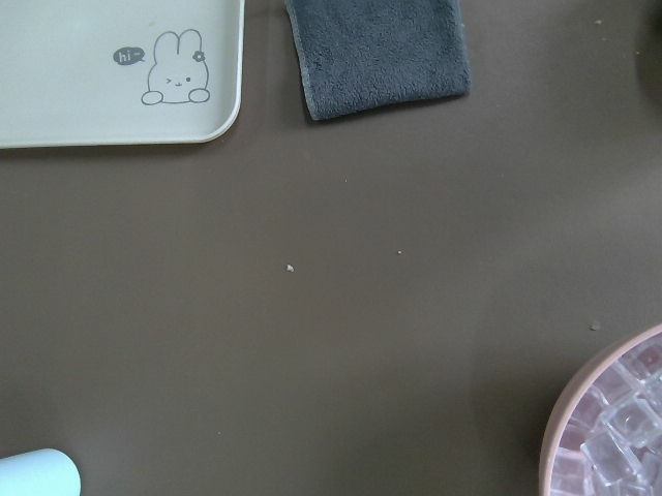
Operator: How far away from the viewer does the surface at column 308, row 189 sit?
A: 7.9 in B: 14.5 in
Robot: B
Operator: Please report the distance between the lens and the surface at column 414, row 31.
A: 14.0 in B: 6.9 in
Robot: A
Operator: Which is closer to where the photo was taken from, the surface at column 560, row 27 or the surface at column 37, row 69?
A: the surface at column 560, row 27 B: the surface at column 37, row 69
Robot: A
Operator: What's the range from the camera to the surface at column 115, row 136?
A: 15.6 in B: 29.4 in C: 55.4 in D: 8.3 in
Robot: A
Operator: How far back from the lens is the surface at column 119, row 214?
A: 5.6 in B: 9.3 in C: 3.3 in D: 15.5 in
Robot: D
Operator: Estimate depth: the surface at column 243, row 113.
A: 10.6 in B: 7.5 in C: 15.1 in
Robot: C
